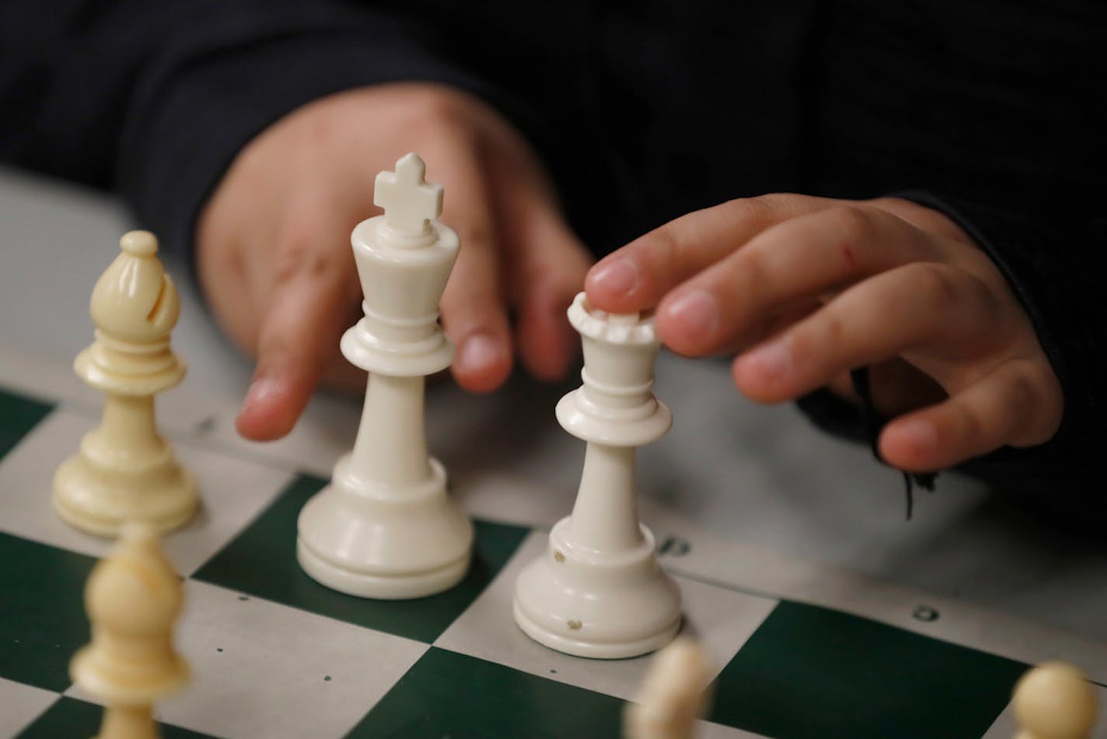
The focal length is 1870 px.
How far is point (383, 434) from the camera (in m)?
0.405
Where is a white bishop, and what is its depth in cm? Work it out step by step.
Location: (128, 388)
Opposite edges: (115, 534), (140, 230)
Span in the image = √((140 - 115)² + (534 - 230)²) = 305 px
Physical span ≈ 6.7 cm
Depth = focal length × physical span / span in the image = 1870 × 6.7 / 305 = 41.1 cm
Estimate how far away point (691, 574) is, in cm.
42.2
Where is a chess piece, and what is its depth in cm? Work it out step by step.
Location: (389, 443)
Opposite edges: (380, 596), (410, 154)
Span in the image = √((410 - 380)² + (596 - 154)²) = 443 px
Physical span ≈ 9.5 cm
Depth = focal length × physical span / span in the image = 1870 × 9.5 / 443 = 40.1 cm
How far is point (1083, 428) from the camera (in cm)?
41.8
